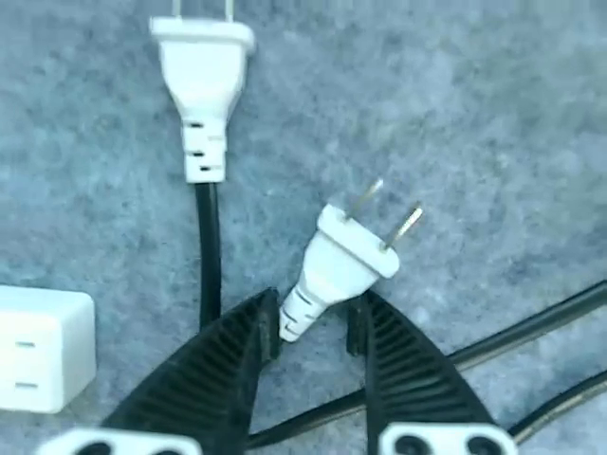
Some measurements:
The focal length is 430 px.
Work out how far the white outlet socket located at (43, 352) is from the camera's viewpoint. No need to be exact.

0.12 m

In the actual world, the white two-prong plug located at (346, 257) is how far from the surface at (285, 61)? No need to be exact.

0.06 m

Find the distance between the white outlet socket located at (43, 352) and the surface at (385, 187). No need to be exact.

0.11 m

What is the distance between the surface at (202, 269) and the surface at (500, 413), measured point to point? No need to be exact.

0.10 m

